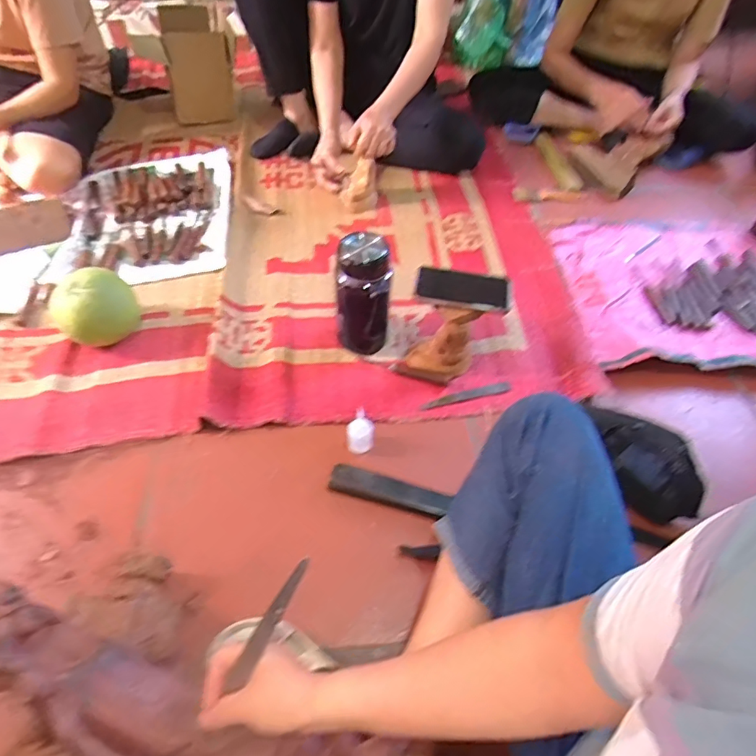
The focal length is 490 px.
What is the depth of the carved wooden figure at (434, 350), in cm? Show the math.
Edges: (446, 305), (427, 381)
Actual span: about 13.3 cm
Span in the image = sqrt((446 - 427)^2 + (381 - 305)^2) = 78 px
Depth = focal length * actual span / span in the image = 490 * 13.3 / 78 = 83.6 cm
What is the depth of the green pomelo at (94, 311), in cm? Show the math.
Edges: (47, 308), (140, 308)
Actual span: about 16.8 cm
Span in the image = 140 - 47 = 93 px
Depth = focal length * actual span / span in the image = 490 * 16.8 / 93 = 88.5 cm
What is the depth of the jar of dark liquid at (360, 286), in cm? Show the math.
Edges: (363, 231), (363, 356)
Actual span: about 21.4 cm
Span in the image = 356 - 231 = 125 px
Depth = focal length * actual span / span in the image = 490 * 21.4 / 125 = 83.9 cm
